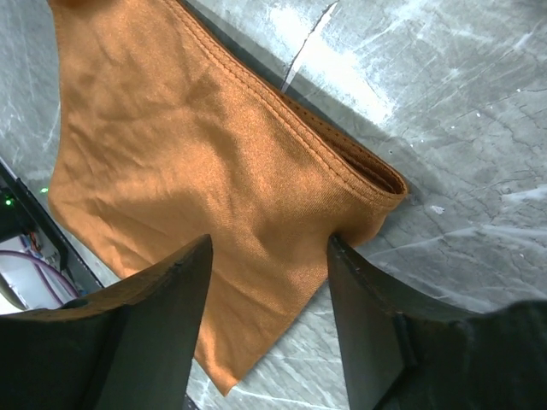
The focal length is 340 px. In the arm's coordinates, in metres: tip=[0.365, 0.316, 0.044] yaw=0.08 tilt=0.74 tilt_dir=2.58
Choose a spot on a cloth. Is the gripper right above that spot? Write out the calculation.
Cloth: pixel (181, 149)
Where the gripper would land: (284, 233)
Gap right in the picture ~ -0.076 m
Gap up in the picture ~ 0.026 m
Picture right, in the arm's axes = (cos(yaw), sin(yaw)) = (cos(0.08), sin(0.08)) = (0.997, 0.080)
Picture up, in the arm's axes = (-sin(yaw), cos(yaw)) = (-0.080, 0.997)
Move = gap right * picture right + gap up * picture up = -0.076 * (0.997, 0.080) + 0.026 * (-0.080, 0.997) = (-0.078, 0.020) m
Target = tip + move = (0.365, 0.316) + (-0.078, 0.020) = (0.287, 0.336) m
Length of the move = sqrt((-0.078)**2 + 0.020**2) = 0.081 m
Lined up (within 0.02 m)? 0.081 >= 0.02, so no
